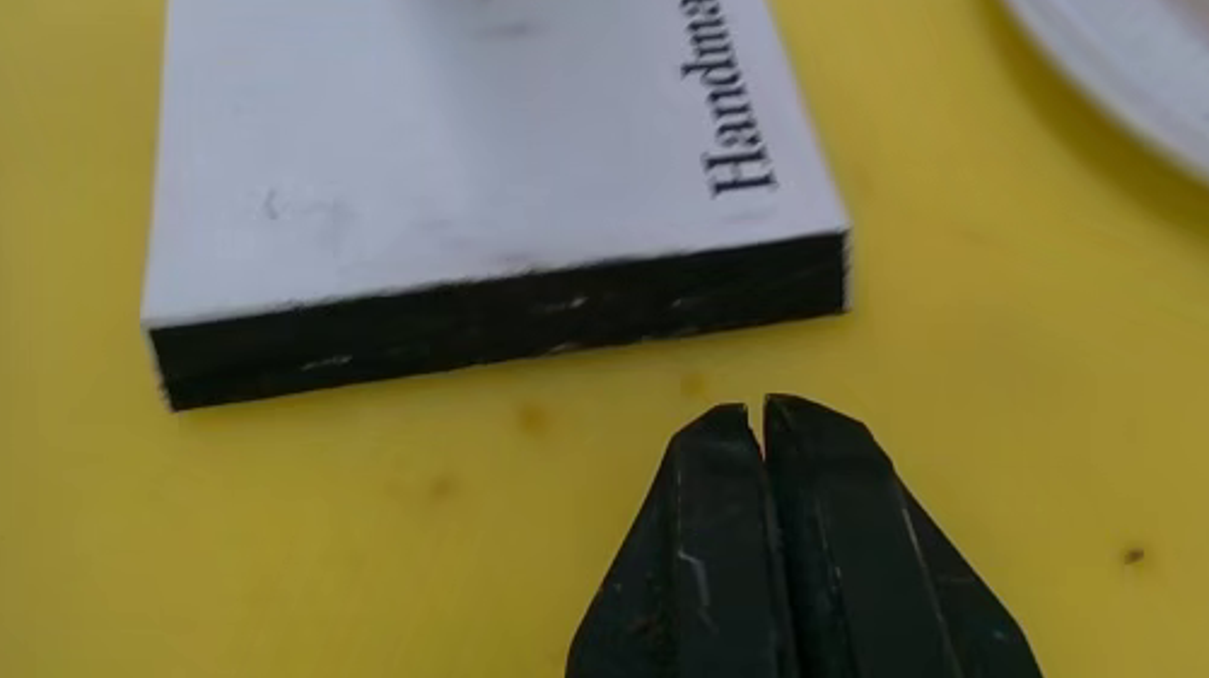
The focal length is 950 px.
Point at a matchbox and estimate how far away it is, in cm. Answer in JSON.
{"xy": [491, 119], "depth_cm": 12.5}
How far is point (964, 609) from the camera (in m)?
0.066
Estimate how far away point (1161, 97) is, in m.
0.133
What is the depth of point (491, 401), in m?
0.116
